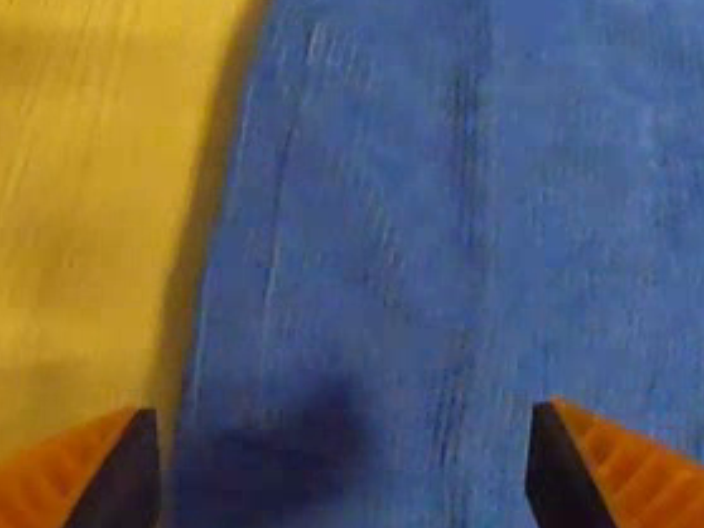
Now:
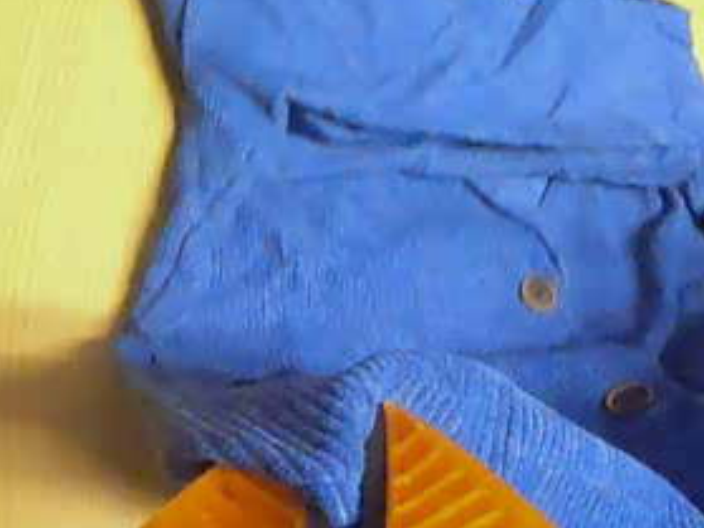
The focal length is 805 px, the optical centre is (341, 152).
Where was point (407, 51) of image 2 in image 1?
out of view
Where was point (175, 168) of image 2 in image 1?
out of view
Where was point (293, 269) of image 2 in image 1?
out of view
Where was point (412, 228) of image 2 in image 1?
out of view
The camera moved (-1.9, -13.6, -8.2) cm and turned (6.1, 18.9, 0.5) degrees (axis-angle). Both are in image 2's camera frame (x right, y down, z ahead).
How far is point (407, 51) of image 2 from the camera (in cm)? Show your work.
Same point in image 1: out of view, so can't triangulate
Depth by eye ≈ 48.7 cm
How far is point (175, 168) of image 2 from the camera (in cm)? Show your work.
Same point in image 1: out of view, so can't triangulate
Depth by eye ≈ 39.0 cm
